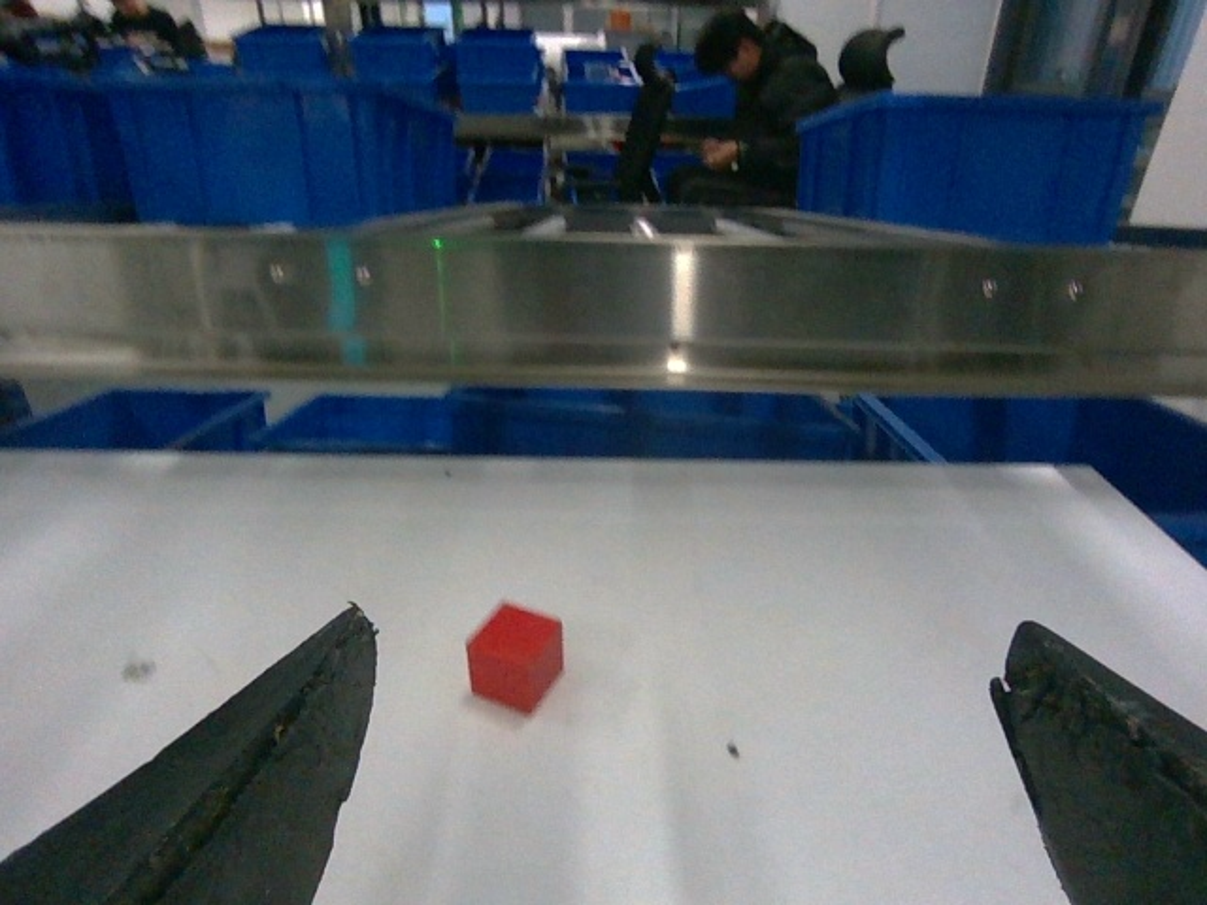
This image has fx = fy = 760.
the small glossy red magnetic cube @ (513, 649) measured width	4.7 cm.
the small glossy red magnetic cube @ (513, 649) / the blue crate @ (236, 415) distance	124.6 cm.
closer: the small glossy red magnetic cube @ (513, 649) or the blue crate @ (236, 415)	The small glossy red magnetic cube.
